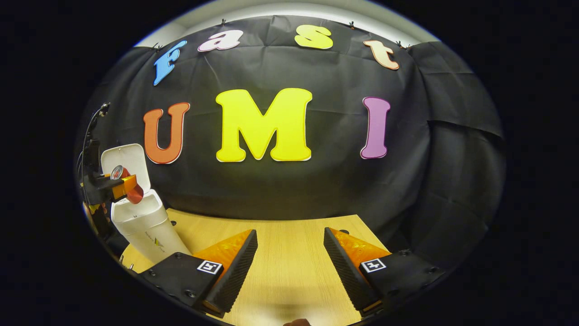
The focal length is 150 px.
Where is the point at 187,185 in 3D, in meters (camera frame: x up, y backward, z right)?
(-0.093, -0.530, -0.473)

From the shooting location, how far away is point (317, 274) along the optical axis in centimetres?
34.9

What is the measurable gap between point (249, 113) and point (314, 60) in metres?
0.369

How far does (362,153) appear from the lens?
55.9 centimetres

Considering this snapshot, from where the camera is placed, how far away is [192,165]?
50.0 cm

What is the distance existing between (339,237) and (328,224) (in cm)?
61.1

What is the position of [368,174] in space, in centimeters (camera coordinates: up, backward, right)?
(-3.5, -60.0, 35.9)

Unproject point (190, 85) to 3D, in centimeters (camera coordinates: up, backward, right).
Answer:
(38.6, -38.9, -41.5)

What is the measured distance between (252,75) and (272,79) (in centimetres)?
8.3

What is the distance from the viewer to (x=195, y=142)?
47.2cm

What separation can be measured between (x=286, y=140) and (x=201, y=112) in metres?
0.358

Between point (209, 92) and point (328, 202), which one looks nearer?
point (209, 92)

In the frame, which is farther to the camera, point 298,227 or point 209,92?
point 298,227

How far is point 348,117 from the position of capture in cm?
51.0

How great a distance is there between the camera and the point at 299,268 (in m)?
0.384

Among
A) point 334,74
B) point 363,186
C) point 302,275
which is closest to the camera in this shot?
point 302,275

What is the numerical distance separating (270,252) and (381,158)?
657mm

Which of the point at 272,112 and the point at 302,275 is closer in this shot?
the point at 302,275

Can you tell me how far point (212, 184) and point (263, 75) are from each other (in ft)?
1.753

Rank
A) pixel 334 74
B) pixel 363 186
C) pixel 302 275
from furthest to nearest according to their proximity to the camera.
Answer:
pixel 363 186 → pixel 334 74 → pixel 302 275

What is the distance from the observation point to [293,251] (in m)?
0.475

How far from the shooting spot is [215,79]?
40.7cm

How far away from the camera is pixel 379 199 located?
660 mm
